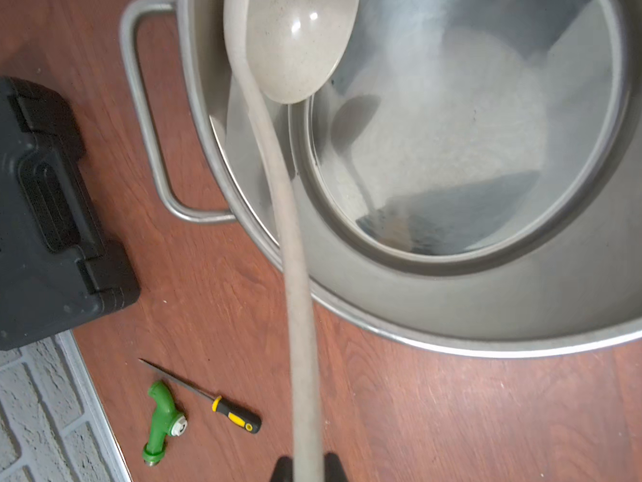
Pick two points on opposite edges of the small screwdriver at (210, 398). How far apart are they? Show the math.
Physical size ≈ 17.1 cm
Edges: (140, 359), (260, 427)
Size in the image = √((260 − 140)² + (427 − 359)²) = 138 px
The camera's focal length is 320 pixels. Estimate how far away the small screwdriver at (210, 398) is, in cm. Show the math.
Distance from the camera = focal length × physical size ÷ size in the image = 320 × 17.1 ÷ 138 = 39.7 cm
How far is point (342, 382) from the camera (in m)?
0.34
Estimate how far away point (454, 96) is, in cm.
25.9
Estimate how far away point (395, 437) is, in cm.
34.0
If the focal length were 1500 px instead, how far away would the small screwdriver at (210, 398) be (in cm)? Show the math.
Distance from the camera = focal length × physical size ÷ size in the image = 1500 × 17.1 ÷ 138 = 185.9 cm
